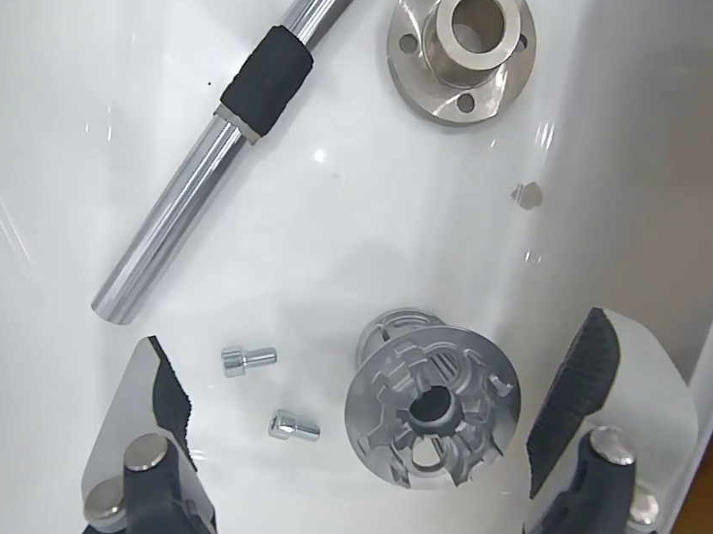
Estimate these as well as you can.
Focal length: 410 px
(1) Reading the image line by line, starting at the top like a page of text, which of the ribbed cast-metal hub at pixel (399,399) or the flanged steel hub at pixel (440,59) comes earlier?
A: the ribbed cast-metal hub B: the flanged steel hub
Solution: B: the flanged steel hub
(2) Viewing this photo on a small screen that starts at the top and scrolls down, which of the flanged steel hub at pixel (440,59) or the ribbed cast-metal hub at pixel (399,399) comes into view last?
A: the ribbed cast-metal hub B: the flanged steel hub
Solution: A: the ribbed cast-metal hub
